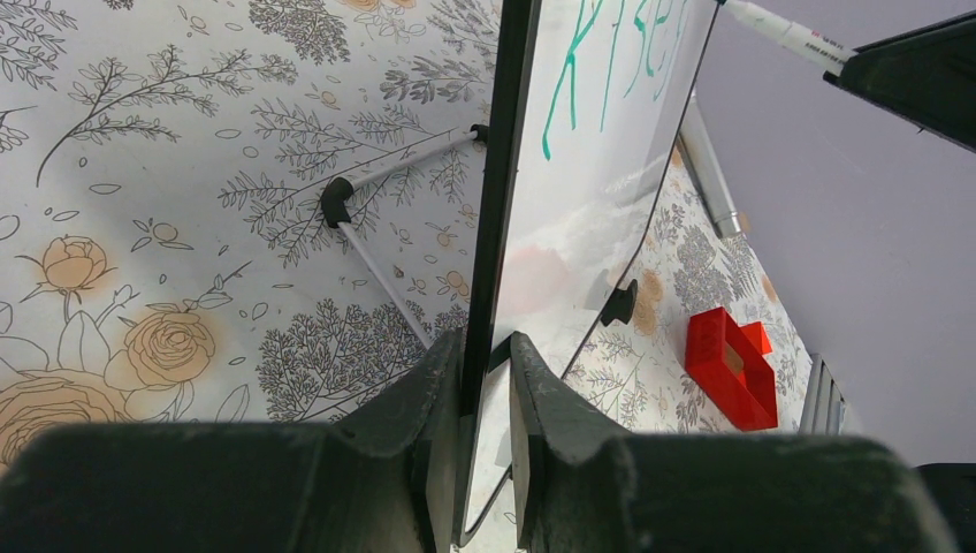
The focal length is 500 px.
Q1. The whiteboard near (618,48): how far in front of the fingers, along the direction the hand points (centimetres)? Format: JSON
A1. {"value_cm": 6.0}

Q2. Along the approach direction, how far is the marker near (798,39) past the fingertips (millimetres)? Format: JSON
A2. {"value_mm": 137}

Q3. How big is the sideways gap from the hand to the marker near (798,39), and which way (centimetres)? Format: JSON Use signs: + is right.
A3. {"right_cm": 13.6}

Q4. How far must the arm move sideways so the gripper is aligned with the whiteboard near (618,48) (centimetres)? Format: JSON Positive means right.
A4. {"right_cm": 3.9}

